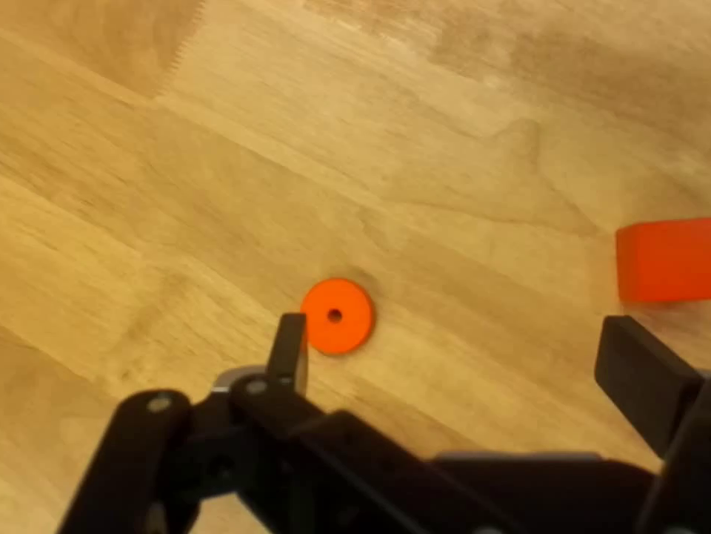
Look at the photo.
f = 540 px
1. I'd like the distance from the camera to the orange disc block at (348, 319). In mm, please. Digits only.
263
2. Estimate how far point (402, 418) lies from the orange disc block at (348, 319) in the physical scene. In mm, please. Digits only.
56
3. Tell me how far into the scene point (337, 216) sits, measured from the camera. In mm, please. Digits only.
276
